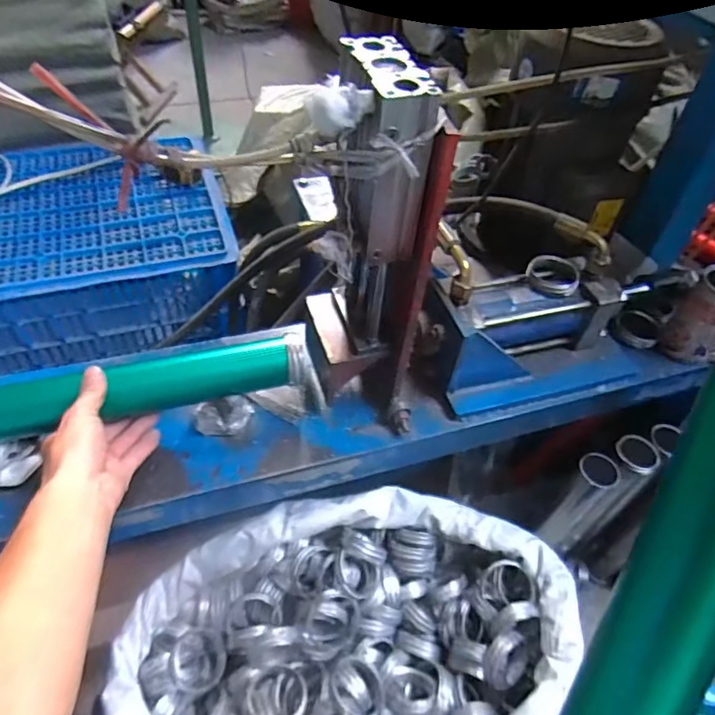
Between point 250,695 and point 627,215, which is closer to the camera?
point 250,695

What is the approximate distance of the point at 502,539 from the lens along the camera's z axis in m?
0.589

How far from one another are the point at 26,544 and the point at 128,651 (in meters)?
0.236

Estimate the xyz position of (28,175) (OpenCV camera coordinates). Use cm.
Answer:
(-63.8, -35.4, 102.7)

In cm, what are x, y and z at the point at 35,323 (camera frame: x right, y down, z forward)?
(-54.0, -5.7, 88.8)

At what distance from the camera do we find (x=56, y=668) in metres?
0.309

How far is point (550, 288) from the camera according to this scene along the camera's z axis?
60.9 centimetres

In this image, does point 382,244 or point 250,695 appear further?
point 250,695

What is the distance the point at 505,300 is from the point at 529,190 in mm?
237

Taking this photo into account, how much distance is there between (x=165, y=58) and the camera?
81.79 inches

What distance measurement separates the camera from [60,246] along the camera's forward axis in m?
0.912

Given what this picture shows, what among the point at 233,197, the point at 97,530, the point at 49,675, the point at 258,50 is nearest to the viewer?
the point at 49,675

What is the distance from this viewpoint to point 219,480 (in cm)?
52.0

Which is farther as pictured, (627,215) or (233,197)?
(233,197)

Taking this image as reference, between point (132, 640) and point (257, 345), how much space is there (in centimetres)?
32.1

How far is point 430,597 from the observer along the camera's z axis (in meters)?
0.616

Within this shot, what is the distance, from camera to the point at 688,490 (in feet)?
0.862

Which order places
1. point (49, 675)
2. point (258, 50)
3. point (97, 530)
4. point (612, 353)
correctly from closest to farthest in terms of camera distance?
1. point (49, 675)
2. point (97, 530)
3. point (612, 353)
4. point (258, 50)

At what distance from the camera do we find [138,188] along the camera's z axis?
102.1 centimetres

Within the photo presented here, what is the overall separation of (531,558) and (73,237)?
34.79 inches

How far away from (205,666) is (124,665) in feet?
0.276

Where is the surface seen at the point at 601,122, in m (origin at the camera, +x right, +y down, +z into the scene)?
(0.310, -0.298, 0.671)

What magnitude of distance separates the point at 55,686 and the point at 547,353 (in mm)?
560
